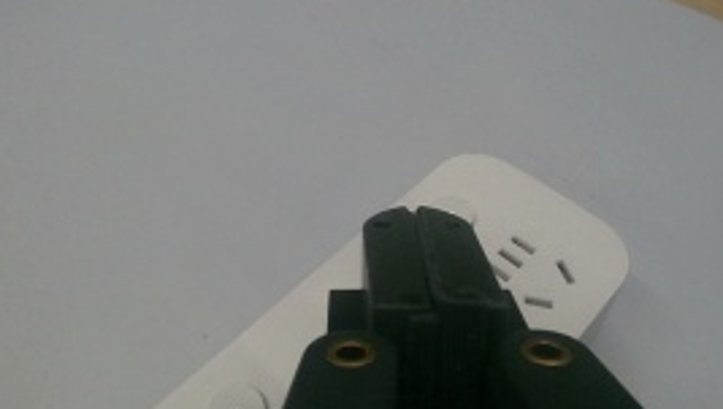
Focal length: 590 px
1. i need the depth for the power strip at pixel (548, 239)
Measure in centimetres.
About 18.2cm.
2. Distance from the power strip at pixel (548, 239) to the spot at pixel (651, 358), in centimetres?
roughly 5.5cm
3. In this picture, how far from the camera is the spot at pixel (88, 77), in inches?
11.0in.
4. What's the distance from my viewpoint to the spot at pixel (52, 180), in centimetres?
23.7cm or so.
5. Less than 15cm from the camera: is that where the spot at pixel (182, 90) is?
no
